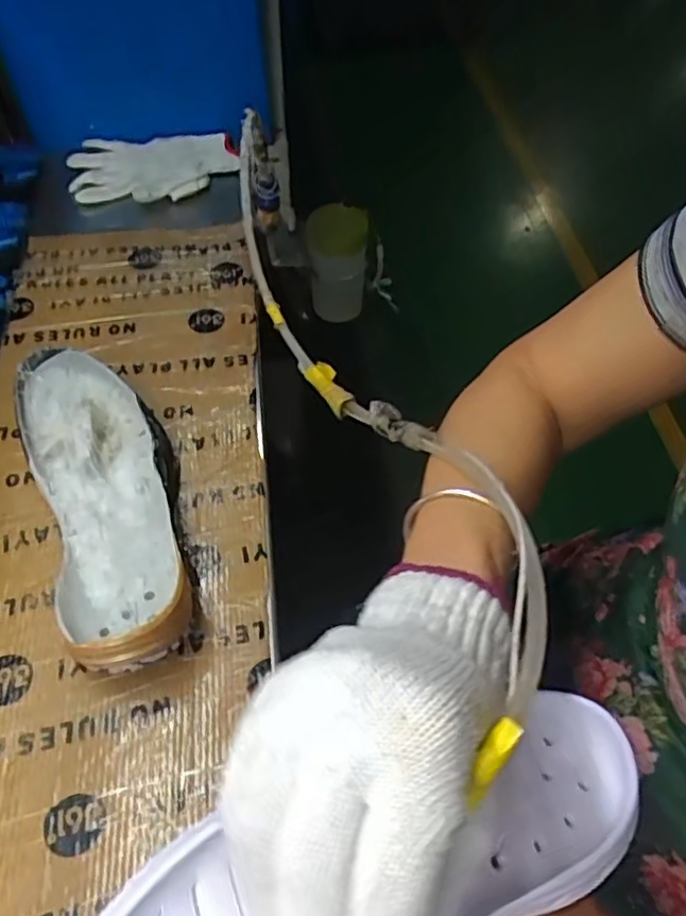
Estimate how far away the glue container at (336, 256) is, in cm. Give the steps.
Endpoints: (336, 203), (336, 323)
True span ≈ 14.9 cm
Span in the image = 323 - 203 = 120 px
Focal length ≈ 660 px
Depth = focal length * true span / span in the image = 660 * 14.9 / 120 = 82.0 cm
